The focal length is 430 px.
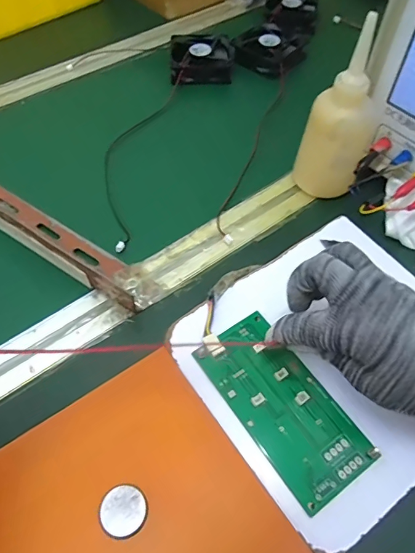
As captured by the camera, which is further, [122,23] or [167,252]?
[122,23]

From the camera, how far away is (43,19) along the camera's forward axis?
646 millimetres

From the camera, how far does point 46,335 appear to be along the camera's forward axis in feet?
1.172

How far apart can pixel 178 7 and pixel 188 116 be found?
0.721 feet

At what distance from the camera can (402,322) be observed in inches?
10.22

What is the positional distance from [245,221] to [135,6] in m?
0.494

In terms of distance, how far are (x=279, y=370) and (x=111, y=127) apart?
0.435 meters

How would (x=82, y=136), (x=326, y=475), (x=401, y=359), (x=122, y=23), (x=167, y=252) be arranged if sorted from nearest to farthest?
(x=401, y=359) < (x=326, y=475) < (x=167, y=252) < (x=82, y=136) < (x=122, y=23)

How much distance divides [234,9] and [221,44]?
0.136m

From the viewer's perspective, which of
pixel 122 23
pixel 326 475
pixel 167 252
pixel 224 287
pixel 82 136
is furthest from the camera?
pixel 122 23

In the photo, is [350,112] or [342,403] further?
[350,112]

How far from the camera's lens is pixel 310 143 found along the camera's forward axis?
411 mm

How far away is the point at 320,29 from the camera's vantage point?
642 millimetres

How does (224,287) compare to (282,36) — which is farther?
(282,36)

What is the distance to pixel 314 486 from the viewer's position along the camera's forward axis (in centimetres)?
28.2

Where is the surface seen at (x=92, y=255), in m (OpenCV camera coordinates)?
(-0.108, -0.020, 0.405)

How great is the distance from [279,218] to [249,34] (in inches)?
12.19

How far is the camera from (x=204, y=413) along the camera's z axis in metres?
0.309

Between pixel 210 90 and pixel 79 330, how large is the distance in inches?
14.44

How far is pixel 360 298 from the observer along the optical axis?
0.881ft

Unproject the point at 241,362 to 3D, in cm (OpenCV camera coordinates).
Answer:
(2.6, 6.5, 32.8)

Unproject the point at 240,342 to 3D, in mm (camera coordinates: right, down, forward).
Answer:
(25, 51, 334)

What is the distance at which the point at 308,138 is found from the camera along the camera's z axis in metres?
0.411
